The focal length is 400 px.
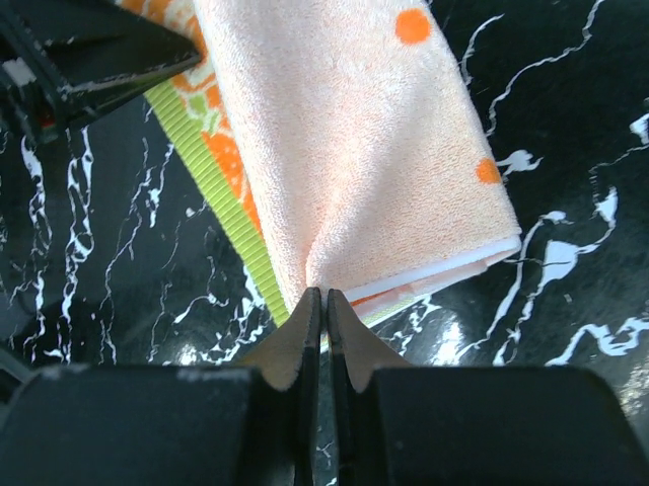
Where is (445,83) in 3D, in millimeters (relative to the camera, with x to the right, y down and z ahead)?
(48, -67, 160)

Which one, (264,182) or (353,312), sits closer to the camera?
(353,312)

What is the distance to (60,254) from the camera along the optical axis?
31.2 centimetres

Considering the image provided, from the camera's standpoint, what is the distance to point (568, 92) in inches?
6.61

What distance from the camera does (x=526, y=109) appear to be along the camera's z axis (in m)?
0.17

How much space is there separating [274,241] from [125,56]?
0.12m

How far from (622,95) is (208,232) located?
223 millimetres

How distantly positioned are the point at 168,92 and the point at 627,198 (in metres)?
0.24

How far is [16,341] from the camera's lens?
1.162 ft

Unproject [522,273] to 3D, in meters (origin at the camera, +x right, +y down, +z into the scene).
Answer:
(0.091, 0.012, 0.186)

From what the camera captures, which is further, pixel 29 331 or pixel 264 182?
pixel 29 331

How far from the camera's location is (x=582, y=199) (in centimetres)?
17.2

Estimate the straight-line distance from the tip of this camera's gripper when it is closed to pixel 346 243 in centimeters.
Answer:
2.4

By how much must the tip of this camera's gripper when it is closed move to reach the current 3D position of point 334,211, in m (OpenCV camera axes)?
(0.004, -0.034, 0.010)

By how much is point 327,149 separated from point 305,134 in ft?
0.04

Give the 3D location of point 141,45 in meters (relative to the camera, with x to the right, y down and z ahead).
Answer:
(-0.095, -0.103, 0.200)

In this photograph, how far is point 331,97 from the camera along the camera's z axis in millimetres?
167

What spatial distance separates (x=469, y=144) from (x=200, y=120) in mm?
154

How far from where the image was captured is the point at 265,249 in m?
0.23

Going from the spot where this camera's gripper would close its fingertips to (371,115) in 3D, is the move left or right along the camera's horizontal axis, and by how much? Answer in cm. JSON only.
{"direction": "right", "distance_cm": 1.9}

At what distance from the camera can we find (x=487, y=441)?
3.0 cm

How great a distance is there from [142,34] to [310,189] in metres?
0.13

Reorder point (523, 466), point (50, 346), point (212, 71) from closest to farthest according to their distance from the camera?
point (523, 466) < point (212, 71) < point (50, 346)

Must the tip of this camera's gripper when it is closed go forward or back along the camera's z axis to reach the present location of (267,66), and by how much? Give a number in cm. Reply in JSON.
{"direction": "forward", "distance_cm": 2.1}

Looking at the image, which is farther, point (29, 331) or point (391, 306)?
point (29, 331)

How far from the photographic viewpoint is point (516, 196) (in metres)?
0.18

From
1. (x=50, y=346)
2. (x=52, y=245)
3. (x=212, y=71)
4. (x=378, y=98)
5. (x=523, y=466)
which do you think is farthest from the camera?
(x=50, y=346)
